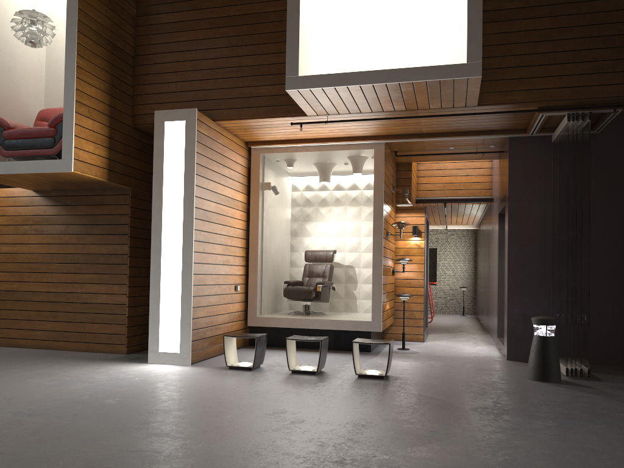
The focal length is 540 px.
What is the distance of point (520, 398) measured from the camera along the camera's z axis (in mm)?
4966

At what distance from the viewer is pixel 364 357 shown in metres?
7.33

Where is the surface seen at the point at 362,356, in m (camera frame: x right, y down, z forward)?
(0.69, 1.31, 7.38)

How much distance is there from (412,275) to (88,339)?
5170 mm

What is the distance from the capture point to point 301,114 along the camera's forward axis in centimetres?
668

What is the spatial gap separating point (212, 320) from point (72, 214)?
251cm

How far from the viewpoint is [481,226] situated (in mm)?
14035

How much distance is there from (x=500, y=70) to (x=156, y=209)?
14.2 feet

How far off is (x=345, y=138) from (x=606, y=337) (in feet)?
14.3

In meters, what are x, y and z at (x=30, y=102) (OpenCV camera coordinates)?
(-3.87, -2.17, 7.41)

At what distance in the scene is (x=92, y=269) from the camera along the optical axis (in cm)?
734

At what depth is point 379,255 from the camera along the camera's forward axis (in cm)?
764

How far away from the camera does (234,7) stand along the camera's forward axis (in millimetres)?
6937

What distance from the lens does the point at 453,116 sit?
657 centimetres

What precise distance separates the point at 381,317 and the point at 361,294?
1782 millimetres

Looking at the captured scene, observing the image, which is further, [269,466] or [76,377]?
[76,377]

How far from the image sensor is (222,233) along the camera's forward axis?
23.9 ft

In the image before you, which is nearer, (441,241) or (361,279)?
(361,279)

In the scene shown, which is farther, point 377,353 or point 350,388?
point 377,353

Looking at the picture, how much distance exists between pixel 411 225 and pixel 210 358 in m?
4.21

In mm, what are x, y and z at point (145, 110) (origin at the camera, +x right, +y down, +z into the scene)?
(-2219, -2010, 7212)

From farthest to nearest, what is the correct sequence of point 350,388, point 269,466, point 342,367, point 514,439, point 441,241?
point 441,241
point 342,367
point 350,388
point 514,439
point 269,466

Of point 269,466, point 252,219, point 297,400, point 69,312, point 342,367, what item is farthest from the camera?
point 252,219
